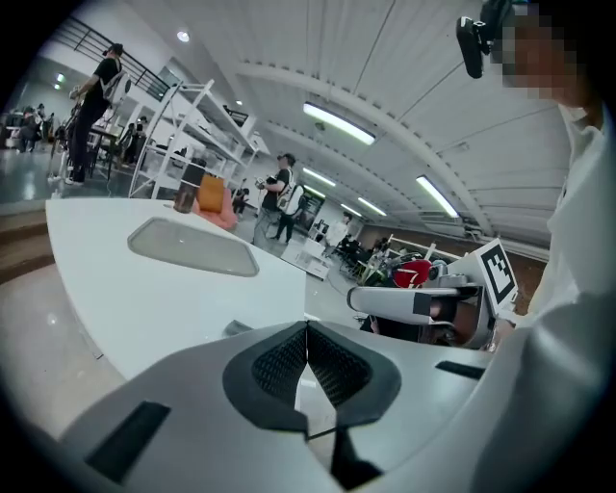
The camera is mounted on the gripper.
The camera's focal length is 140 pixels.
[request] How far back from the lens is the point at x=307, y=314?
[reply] 163 cm
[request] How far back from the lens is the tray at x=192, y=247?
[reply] 35 cm
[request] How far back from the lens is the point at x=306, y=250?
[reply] 282 cm
